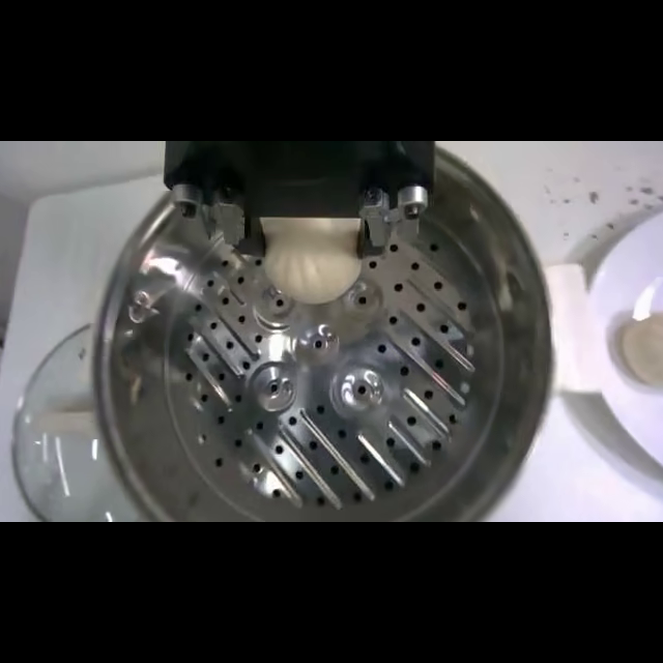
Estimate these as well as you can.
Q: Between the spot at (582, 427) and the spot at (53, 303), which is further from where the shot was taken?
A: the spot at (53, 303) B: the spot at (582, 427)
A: A
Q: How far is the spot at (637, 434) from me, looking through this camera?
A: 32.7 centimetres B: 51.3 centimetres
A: A
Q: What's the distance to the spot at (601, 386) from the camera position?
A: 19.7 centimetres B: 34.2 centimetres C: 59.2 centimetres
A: B
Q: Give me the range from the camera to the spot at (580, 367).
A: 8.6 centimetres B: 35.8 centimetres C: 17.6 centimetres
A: B
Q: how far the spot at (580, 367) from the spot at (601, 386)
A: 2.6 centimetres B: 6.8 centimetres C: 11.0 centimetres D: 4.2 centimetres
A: A
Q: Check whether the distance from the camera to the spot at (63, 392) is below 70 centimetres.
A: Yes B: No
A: A
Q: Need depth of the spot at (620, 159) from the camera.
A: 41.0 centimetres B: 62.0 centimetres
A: A
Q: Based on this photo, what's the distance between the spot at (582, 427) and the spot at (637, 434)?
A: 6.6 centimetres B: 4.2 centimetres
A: B
